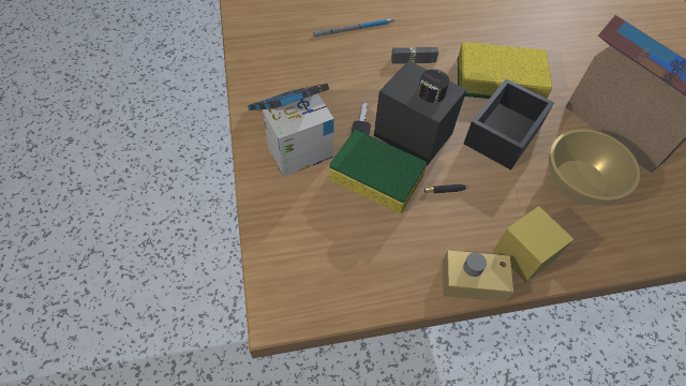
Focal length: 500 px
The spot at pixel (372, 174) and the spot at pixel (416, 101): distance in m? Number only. 0.094
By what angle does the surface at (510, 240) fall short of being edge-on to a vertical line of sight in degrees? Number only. 1
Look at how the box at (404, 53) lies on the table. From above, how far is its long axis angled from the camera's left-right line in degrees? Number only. 4
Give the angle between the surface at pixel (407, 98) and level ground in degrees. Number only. 1
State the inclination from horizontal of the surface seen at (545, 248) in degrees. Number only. 0
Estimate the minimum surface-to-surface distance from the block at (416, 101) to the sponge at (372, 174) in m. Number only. 0.016
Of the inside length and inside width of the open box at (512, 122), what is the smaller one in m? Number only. 0.055
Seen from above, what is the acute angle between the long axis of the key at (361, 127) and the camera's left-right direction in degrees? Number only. 80
